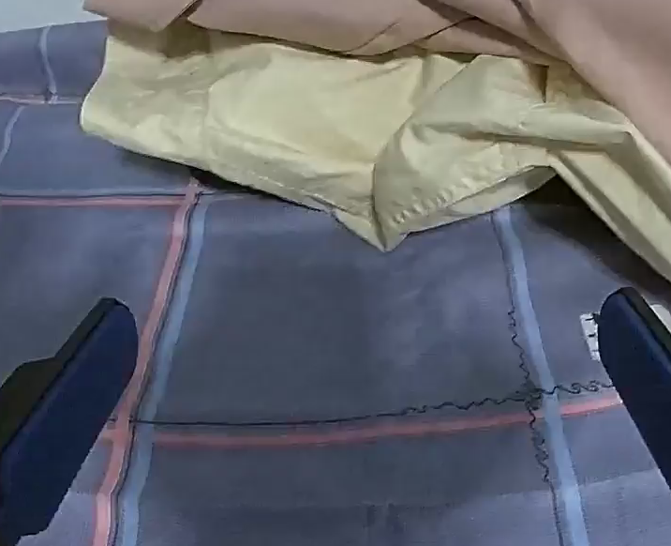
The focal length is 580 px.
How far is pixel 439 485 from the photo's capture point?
0.670 feet

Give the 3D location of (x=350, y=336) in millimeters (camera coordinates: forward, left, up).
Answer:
(255, -7, -28)

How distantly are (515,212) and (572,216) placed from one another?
30 mm

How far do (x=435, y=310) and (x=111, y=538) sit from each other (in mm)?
169

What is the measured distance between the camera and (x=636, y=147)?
179 mm

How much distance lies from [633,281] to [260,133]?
19.5cm

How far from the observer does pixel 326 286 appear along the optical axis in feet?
0.91

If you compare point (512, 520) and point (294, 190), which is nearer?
point (512, 520)

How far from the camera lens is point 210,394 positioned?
0.24 m

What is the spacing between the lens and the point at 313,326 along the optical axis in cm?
26.1

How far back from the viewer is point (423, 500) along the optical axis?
7.91 inches

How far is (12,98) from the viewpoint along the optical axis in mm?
449

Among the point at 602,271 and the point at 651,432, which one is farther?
the point at 602,271

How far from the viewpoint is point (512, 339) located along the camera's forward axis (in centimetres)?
24.2

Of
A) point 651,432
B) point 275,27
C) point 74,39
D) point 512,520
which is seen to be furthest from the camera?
point 74,39

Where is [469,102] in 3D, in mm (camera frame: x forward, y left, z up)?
(228, -56, 70)

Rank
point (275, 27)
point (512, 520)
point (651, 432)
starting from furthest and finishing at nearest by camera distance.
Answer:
point (275, 27) > point (512, 520) > point (651, 432)

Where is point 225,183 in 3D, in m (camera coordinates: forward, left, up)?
(0.334, 0.065, 0.051)

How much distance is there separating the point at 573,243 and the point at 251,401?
167 mm

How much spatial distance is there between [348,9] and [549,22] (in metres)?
0.10

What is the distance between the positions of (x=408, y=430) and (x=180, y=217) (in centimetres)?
17.7

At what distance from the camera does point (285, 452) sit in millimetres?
219

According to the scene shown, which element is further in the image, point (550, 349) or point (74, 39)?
point (74, 39)
